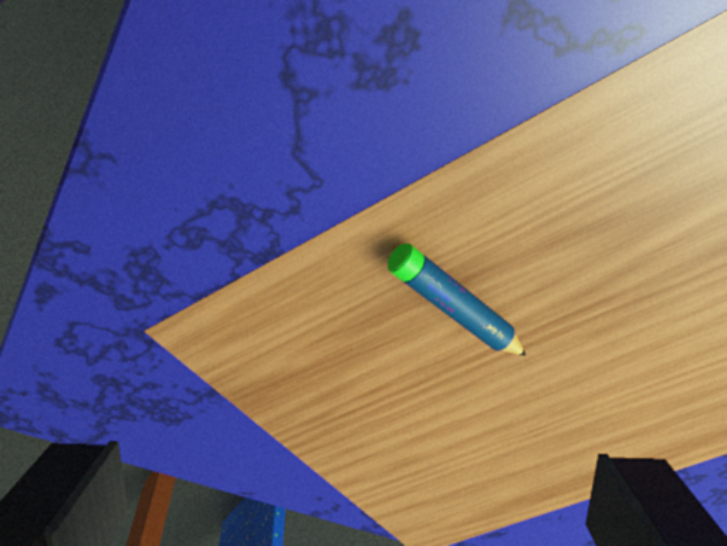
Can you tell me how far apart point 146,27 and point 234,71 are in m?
0.030

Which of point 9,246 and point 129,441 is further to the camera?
point 9,246

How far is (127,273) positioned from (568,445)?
265mm

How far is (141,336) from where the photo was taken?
268 millimetres

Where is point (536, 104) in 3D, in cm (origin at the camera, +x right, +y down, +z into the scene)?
(6.3, -6.2, 20.6)

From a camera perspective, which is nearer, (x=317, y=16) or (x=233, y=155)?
(x=317, y=16)

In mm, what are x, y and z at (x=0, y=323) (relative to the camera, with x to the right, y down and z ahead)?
(-896, 124, 1388)

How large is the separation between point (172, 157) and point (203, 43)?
1.78 inches

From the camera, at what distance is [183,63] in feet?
0.627

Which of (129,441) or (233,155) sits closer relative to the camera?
(233,155)

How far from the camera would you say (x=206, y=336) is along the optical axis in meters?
0.269

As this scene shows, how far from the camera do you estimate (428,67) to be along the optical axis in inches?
7.70

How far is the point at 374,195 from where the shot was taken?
8.90 inches

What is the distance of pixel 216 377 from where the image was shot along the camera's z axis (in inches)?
11.29

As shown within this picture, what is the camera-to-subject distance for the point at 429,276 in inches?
9.25

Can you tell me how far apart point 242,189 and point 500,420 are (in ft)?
0.645

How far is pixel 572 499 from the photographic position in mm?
375
